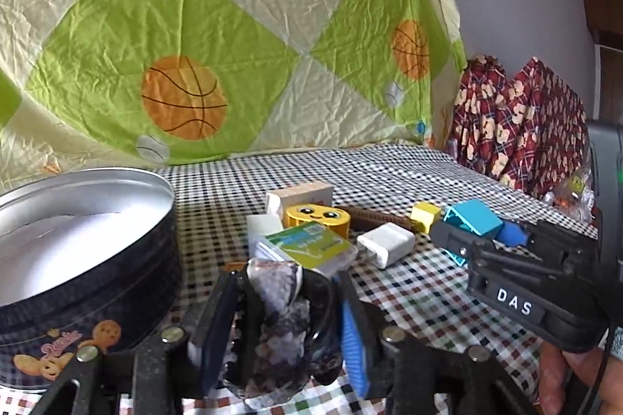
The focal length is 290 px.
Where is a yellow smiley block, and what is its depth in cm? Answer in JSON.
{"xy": [335, 218], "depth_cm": 27.3}
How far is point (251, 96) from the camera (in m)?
0.522
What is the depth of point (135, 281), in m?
0.155
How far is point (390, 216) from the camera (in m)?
0.318
